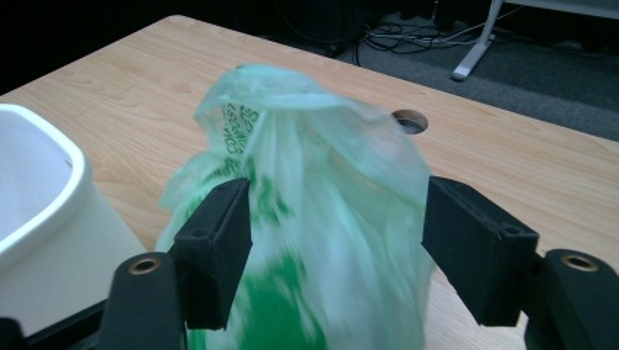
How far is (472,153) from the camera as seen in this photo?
0.361 metres

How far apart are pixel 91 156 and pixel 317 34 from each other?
1479mm

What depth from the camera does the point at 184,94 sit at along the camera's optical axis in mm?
465

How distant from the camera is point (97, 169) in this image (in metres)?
0.371

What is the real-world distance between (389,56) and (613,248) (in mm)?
1666

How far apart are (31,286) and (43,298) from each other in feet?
0.035

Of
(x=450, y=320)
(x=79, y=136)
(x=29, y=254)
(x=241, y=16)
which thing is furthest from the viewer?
(x=241, y=16)

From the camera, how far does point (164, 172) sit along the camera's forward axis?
363mm

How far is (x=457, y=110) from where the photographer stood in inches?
16.30

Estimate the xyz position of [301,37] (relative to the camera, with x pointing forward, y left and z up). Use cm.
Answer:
(164.5, 3.9, 71.5)

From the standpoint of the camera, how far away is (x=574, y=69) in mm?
1594

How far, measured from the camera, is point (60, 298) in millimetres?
155

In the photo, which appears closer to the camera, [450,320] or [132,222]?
[450,320]

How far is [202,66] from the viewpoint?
1.696 feet

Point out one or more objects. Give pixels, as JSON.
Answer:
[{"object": "translucent green plastic bag", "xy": [307, 219]}]

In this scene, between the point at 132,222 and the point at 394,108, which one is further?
the point at 394,108

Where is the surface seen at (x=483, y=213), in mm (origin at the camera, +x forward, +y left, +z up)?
(75, -42, -9)

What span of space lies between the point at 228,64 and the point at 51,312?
43.7 cm
